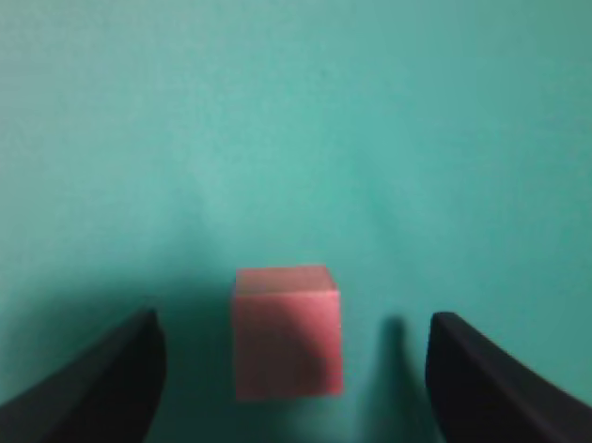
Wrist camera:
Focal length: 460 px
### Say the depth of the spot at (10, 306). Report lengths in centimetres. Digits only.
14.9

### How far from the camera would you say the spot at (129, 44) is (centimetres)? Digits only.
14.1

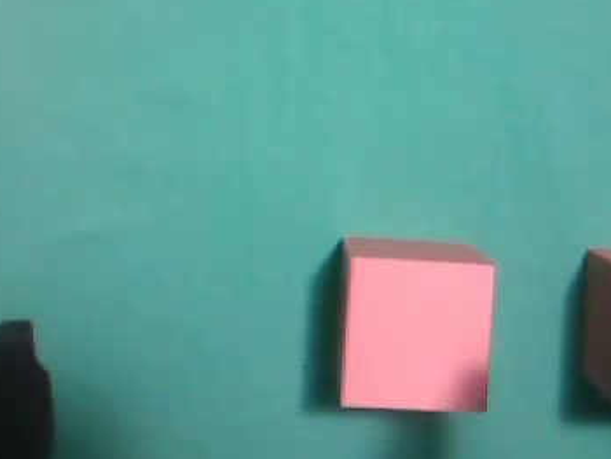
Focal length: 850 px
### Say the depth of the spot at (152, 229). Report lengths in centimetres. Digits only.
20.1

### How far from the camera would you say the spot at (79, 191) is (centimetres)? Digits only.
20.0

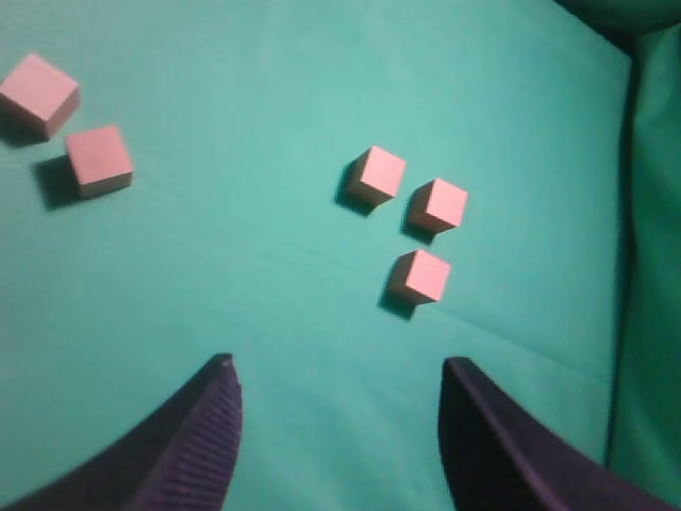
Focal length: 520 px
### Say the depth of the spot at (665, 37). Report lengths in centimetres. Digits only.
52.4

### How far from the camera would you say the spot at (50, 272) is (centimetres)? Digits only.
30.7

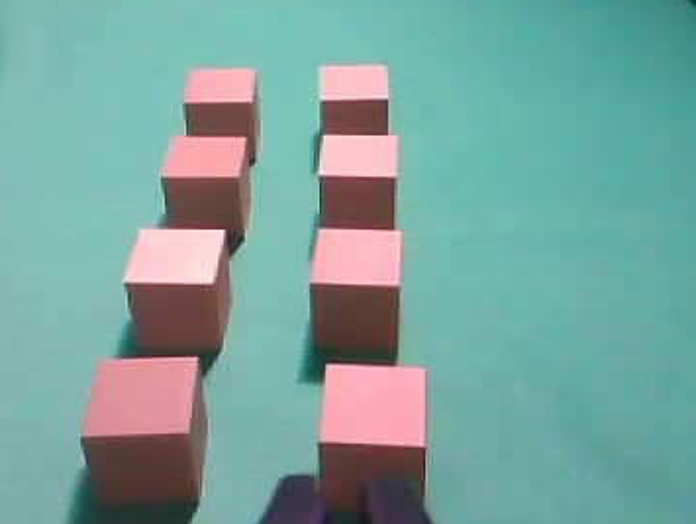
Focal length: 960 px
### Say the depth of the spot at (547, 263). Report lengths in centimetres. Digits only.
37.5

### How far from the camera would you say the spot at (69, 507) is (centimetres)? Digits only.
28.1

